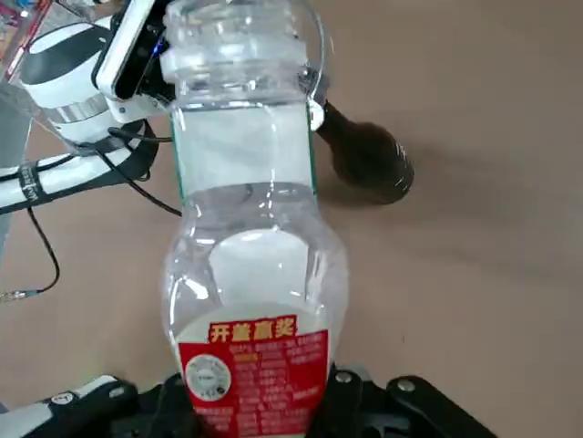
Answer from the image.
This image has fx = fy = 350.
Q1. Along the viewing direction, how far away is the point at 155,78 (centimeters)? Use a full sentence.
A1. The depth of the point at 155,78 is 34.1 cm.

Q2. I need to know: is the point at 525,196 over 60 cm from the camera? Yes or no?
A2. No

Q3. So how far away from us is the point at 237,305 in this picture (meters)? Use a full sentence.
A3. In camera coordinates, the point at 237,305 has a depth of 0.091 m.

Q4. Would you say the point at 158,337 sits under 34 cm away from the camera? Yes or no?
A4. No

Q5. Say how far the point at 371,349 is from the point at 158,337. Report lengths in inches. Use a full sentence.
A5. Taking depth into account, the point at 371,349 and the point at 158,337 are 18.3 in apart.

